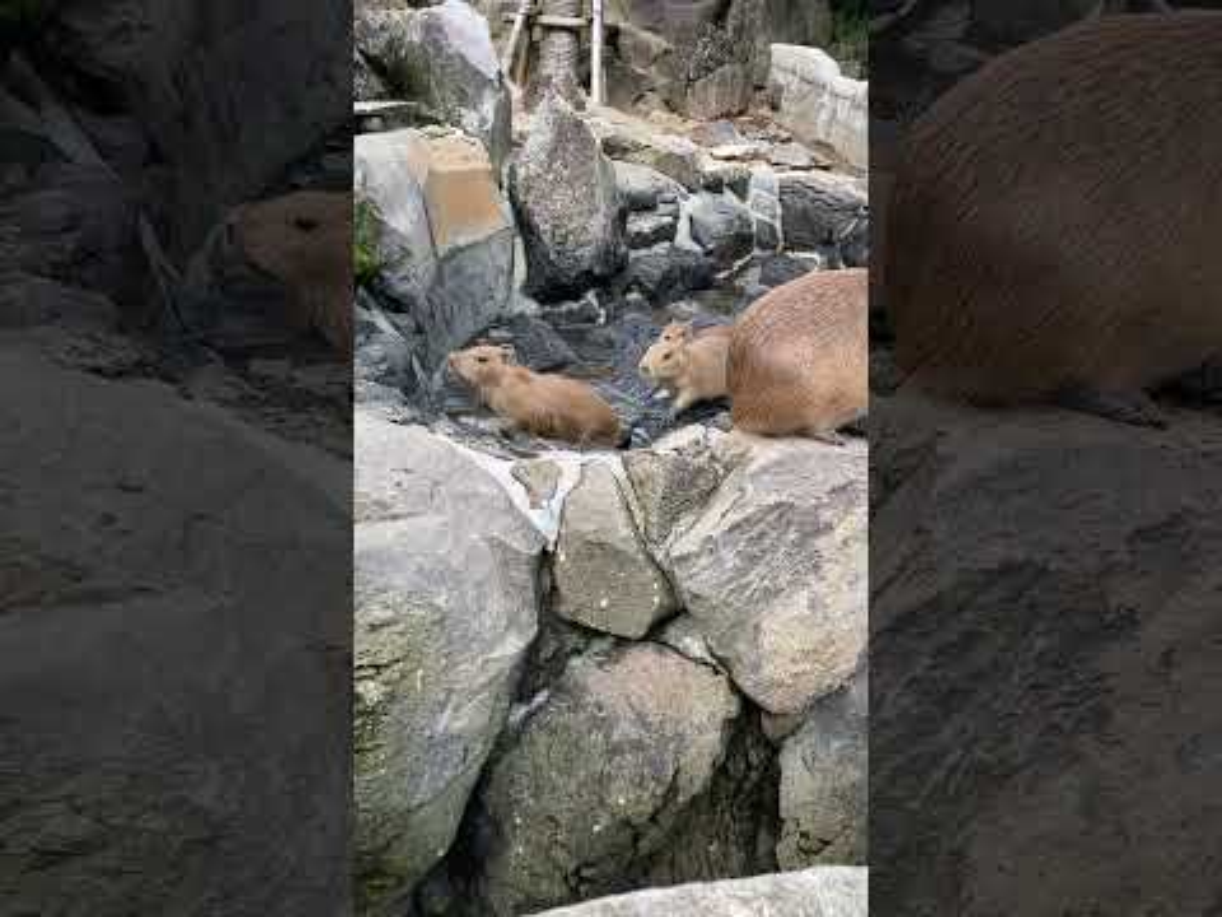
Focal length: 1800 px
Hey, how wide's the rock @ (780, 569)? [feet] Just about 1.6 feet.
